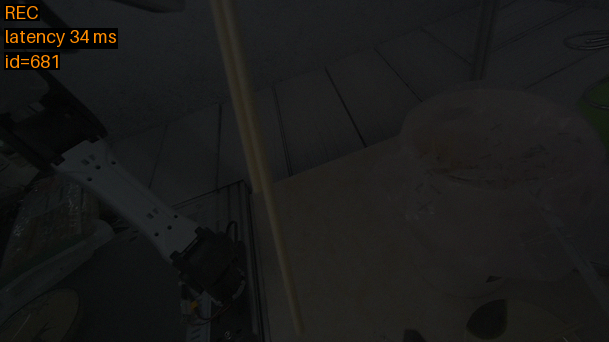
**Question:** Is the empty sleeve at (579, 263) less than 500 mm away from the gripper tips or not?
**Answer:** Yes.

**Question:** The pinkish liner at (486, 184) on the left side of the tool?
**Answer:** No.

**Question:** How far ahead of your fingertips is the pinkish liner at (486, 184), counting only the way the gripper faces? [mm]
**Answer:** Approx. 166 mm.

